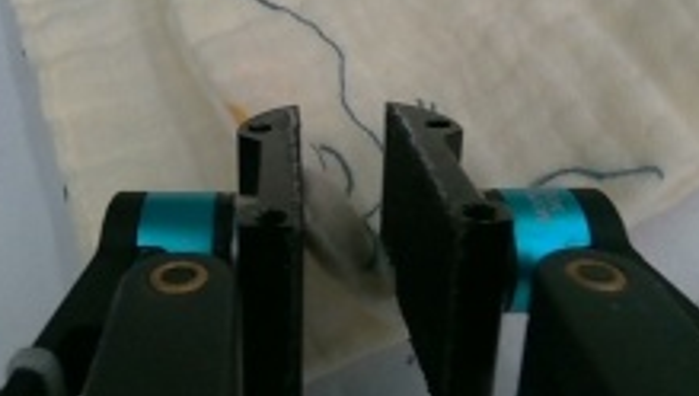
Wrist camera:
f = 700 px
Question: depth of point <231, 352>
Answer: 0.059 metres.

Question: In terms of depth, which comes first from the camera: point <678, 30> or point <442, 148>?
Answer: Point <442, 148>.

Question: How much extra distance from the camera does point <413, 257> have compared with point <68, 375>?
Answer: 0.023 metres.

Question: Would point <269, 257> be more than 0.1 metres from the camera in this shot?
Answer: No.

Question: If I'm looking through this camera, how far away is point <477, 193>?
Answer: 0.080 metres.

Question: Quick check: how far is point <442, 148> from point <68, 375>?
Answer: 0.050 metres.

